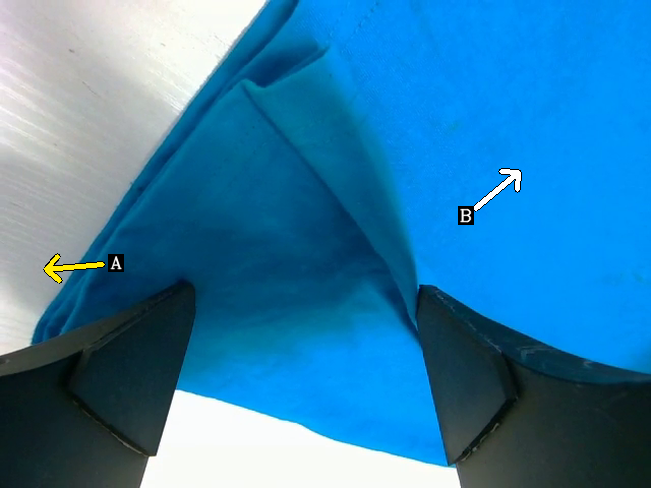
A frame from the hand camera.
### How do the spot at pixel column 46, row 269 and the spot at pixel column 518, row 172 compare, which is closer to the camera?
the spot at pixel column 46, row 269

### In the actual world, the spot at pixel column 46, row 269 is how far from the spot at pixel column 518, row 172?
181 millimetres

